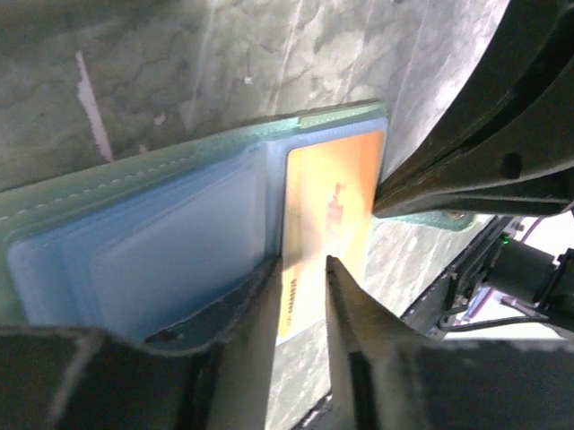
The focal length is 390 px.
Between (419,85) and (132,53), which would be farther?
(419,85)

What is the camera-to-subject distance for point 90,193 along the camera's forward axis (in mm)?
93

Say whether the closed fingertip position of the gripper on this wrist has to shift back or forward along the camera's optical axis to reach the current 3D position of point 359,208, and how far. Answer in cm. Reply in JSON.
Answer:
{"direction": "forward", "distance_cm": 2.2}

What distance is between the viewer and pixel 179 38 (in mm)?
95

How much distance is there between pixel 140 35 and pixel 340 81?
7.5 centimetres

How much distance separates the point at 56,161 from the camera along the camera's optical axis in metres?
0.087

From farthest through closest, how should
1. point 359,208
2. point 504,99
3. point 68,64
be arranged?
point 359,208 > point 504,99 > point 68,64

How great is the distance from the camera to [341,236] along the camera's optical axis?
16.9cm

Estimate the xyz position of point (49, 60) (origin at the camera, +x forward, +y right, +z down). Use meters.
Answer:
(0.079, -0.046, -0.030)

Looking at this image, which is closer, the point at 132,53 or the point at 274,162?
the point at 132,53

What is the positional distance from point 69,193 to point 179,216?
0.027m

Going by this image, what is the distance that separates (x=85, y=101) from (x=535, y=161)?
11.3 centimetres

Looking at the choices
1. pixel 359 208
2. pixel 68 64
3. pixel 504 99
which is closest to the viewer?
pixel 68 64

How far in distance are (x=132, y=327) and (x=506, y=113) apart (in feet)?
0.412

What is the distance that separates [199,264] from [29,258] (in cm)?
4.4

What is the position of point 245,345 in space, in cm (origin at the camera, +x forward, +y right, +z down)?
(8.0, -0.8, 2.7)

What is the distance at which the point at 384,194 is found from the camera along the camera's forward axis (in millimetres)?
171

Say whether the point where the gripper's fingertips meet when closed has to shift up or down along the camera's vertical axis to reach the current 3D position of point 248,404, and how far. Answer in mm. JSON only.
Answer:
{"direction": "down", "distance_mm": 23}

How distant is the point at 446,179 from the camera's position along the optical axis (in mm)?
135

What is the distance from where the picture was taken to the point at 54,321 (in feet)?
0.311

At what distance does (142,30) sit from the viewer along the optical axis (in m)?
0.088

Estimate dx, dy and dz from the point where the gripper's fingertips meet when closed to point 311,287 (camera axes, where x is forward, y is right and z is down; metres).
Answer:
(0.019, 0.005, 0.013)

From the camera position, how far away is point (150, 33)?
9.0 centimetres

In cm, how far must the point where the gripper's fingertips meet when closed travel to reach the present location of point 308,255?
0.8

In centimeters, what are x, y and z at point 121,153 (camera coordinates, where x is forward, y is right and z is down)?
(9.6, -3.9, -1.5)

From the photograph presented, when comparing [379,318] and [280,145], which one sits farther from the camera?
[280,145]

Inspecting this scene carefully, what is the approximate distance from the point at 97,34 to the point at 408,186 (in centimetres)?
11.6
